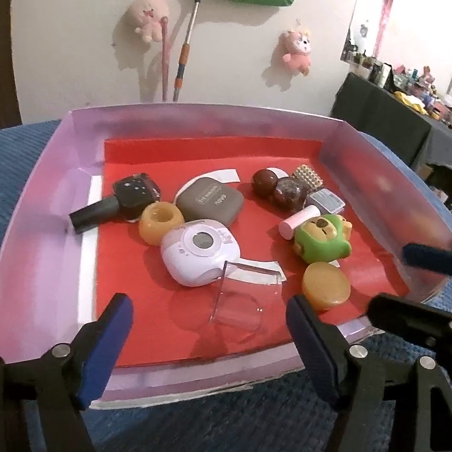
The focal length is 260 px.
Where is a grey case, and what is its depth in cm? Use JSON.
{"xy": [210, 203], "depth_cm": 20.9}
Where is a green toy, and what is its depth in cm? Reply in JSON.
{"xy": [323, 239], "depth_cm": 18.1}
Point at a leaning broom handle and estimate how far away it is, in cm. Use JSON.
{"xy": [187, 40], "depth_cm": 91.1}
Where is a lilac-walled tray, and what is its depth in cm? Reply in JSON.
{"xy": [41, 214], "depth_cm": 14.9}
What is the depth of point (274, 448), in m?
0.11
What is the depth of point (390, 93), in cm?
110.4
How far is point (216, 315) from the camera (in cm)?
16.1
